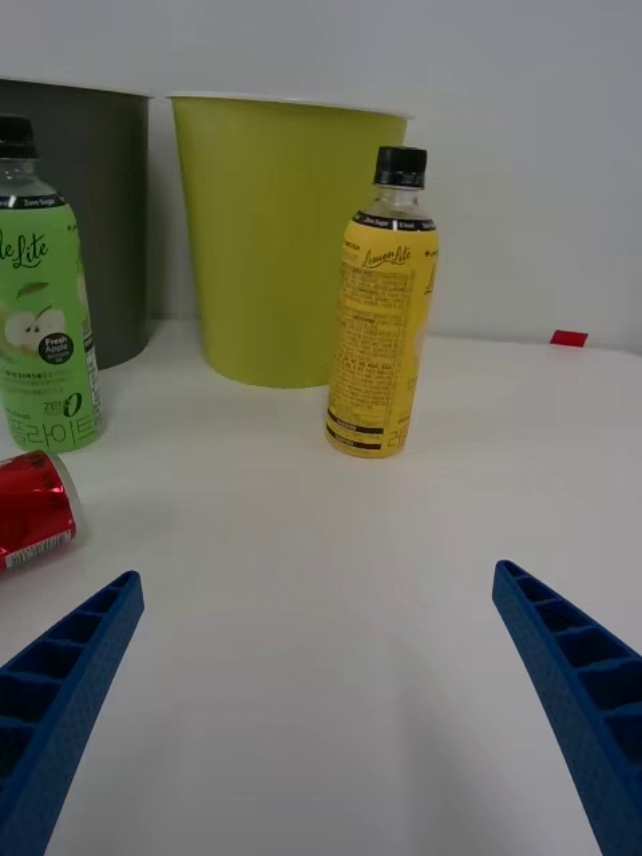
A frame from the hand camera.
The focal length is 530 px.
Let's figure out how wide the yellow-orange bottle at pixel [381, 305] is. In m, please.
0.059 m
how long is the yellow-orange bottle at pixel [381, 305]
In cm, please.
20.4 cm
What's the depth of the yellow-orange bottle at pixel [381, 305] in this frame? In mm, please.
330 mm
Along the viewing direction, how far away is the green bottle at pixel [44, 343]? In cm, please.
32.8 cm
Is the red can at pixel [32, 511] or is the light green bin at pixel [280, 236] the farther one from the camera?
the light green bin
